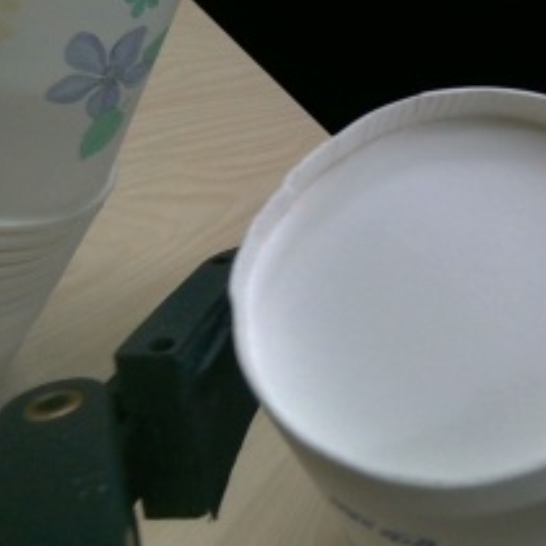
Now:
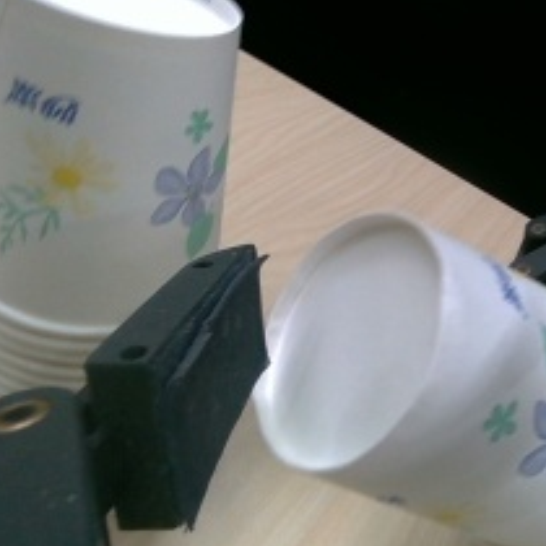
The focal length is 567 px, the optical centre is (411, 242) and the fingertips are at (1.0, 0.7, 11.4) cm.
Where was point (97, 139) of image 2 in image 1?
out of view
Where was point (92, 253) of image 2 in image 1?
out of view
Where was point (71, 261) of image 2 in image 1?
out of view
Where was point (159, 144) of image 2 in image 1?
[87, 0]
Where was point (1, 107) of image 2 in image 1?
out of view
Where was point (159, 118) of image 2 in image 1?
out of view
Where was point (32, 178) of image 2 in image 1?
out of view
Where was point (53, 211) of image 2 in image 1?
out of view
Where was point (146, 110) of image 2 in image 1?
out of view
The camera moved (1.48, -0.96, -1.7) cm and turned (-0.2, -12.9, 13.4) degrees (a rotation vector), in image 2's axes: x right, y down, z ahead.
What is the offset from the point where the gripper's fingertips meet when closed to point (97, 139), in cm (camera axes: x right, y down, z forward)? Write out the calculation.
Same point in image 1: out of view, so can't triangulate
Estimated depth ≈ 12.4 cm
Right of the camera = (x − centre x) × depth / focal length = (97 − 411) × 12.4 / 567 = -6.9 cm
Down from the camera = (y − centre y) × depth / focal length = (139 − 242) × 12.4 / 567 = -2.3 cm
Offset = (right, down, depth) − fingertips = (-6.9, -2.3, 12.4) − (1.0, 0.7, 11.4) = (-7.9, -3.0, 1.0) cm
Between the fingers? no
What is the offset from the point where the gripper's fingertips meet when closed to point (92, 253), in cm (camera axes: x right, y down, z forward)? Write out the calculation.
Same point in image 1: out of view, so can't triangulate
Estimated depth ≈ 13.7 cm
Right of the camera = (x − centre x) × depth / focal length = (92 − 411) × 13.7 / 567 = -7.7 cm
Down from the camera = (y − centre y) × depth / focal length = (253 − 242) × 13.7 / 567 = 0.3 cm
Offset = (right, down, depth) − fingertips = (-7.7, 0.3, 13.7) − (1.0, 0.7, 11.4) = (-8.7, -0.4, 2.3) cm
Between the fingers? no
